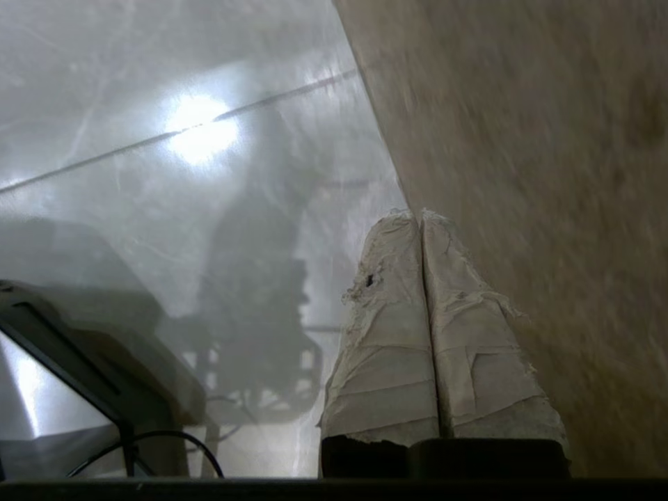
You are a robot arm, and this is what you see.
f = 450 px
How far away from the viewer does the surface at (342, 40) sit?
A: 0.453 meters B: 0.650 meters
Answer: B: 0.650 meters
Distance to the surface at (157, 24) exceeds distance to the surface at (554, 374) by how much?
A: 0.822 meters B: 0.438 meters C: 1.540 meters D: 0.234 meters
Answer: D: 0.234 meters
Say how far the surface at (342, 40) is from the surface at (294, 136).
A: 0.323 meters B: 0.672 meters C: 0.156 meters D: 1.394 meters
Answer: C: 0.156 meters
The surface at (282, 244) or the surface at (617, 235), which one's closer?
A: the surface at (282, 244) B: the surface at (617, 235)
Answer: B: the surface at (617, 235)
